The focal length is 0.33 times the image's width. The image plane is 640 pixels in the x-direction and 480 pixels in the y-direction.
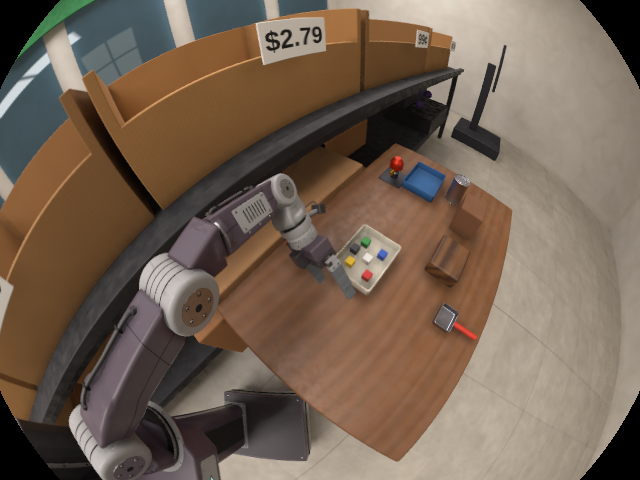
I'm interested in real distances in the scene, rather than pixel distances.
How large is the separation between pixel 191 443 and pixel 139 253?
0.396 meters

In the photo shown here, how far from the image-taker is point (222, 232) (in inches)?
10.17

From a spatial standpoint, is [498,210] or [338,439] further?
[338,439]

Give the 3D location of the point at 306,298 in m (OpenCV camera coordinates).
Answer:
(-0.038, 0.165, 0.585)

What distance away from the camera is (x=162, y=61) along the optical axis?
61.7cm

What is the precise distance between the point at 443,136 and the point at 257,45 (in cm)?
273.6

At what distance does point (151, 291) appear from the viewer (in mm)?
192

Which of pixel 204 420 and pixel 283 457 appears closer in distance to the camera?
pixel 204 420

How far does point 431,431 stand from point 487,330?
81.4 centimetres

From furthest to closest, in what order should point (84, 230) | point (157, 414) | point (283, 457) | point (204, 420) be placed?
point (283, 457), point (204, 420), point (84, 230), point (157, 414)

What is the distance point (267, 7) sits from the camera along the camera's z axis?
1.908m

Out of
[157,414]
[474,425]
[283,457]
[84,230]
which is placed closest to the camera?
[157,414]

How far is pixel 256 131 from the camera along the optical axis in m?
0.577

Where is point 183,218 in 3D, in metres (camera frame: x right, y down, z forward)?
(-0.295, -0.046, 0.394)

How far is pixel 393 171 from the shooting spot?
0.775 metres

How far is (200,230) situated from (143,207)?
0.356m

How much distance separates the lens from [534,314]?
1090 mm

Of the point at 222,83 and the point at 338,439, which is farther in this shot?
the point at 338,439

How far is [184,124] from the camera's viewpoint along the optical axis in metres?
0.392

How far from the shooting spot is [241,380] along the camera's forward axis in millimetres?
1097

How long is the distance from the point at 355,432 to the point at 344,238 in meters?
0.576

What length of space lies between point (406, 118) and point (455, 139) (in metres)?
1.377

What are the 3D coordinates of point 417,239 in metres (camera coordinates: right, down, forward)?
(0.328, -0.002, 0.666)
